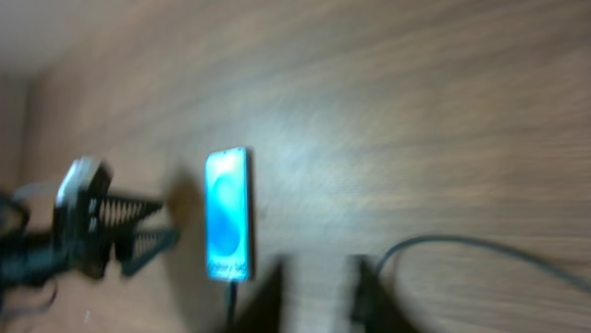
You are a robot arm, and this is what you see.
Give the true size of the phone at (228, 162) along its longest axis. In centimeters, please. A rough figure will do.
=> roughly 15 cm
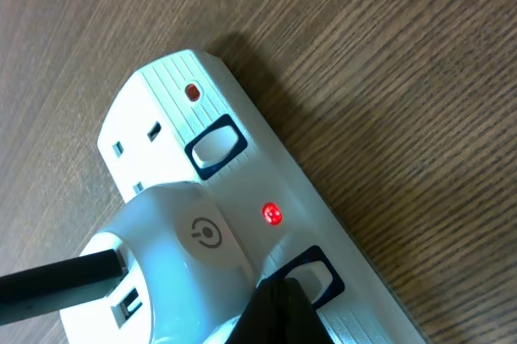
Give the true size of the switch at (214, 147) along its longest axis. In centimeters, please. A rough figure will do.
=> roughly 2 cm
